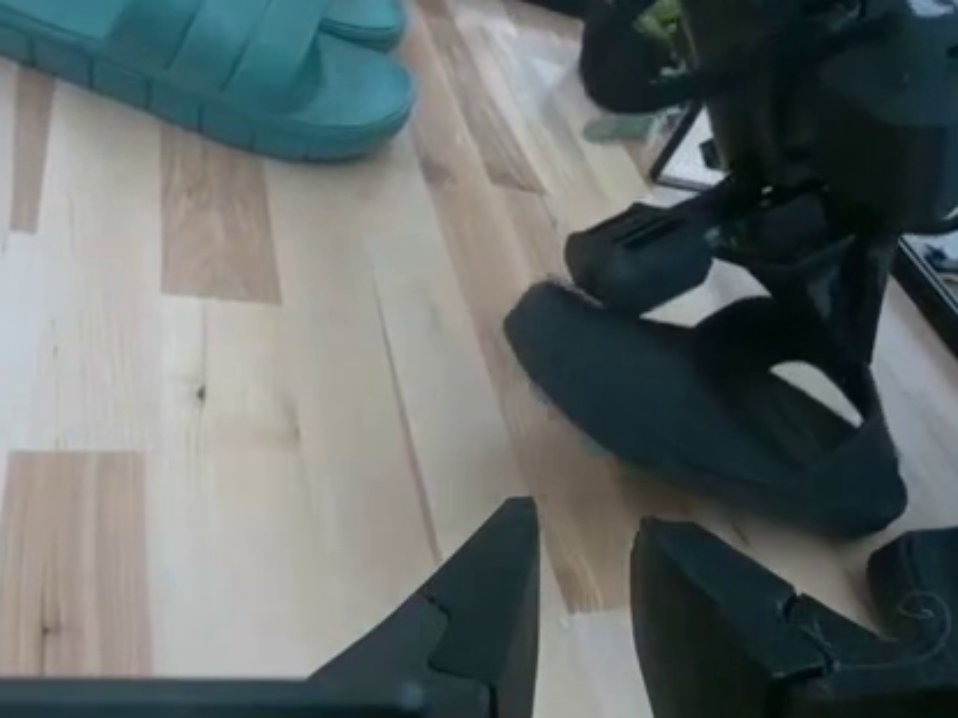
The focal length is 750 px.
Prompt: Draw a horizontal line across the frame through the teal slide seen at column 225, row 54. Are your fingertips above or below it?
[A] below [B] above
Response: A

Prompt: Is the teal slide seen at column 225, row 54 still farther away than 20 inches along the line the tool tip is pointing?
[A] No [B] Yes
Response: A

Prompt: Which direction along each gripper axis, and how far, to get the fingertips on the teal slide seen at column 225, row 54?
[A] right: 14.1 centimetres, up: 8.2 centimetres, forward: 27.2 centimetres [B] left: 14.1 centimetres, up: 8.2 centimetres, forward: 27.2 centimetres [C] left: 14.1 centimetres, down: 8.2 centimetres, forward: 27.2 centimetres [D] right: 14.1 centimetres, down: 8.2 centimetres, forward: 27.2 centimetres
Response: B

